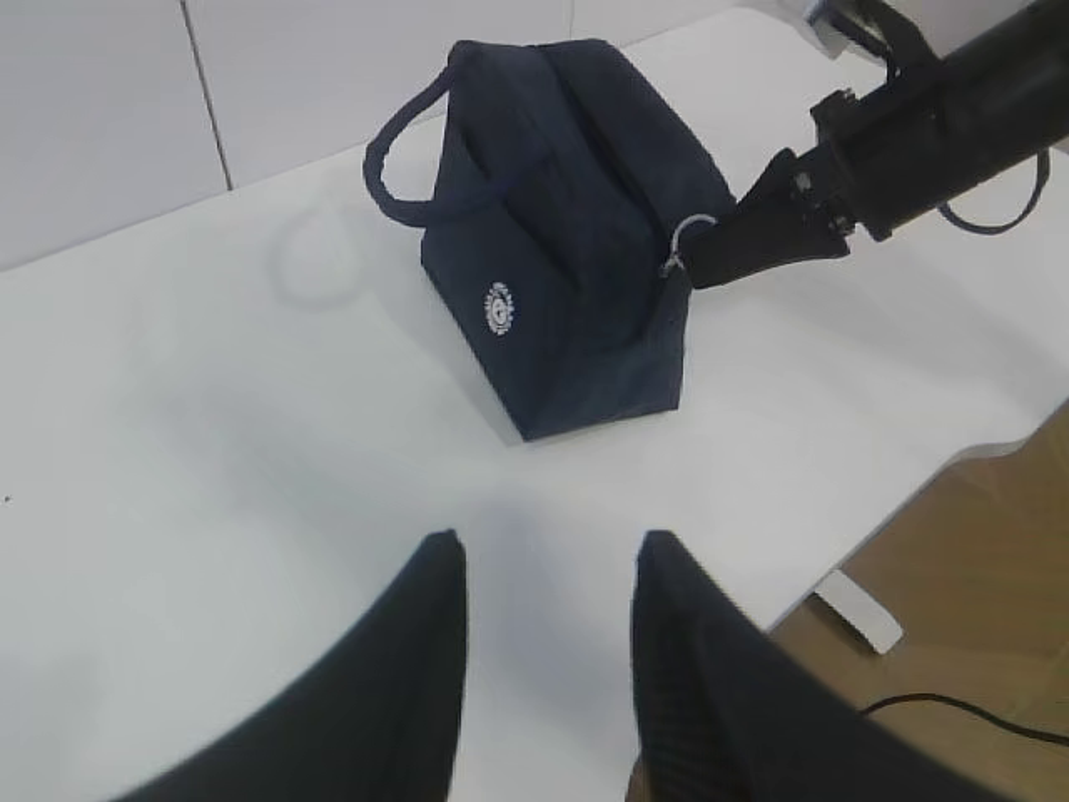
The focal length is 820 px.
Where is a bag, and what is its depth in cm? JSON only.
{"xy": [560, 236], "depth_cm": 47.1}
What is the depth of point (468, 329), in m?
0.594
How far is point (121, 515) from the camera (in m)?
0.498
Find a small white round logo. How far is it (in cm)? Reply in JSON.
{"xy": [496, 309], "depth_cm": 54.6}
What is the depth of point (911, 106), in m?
0.369
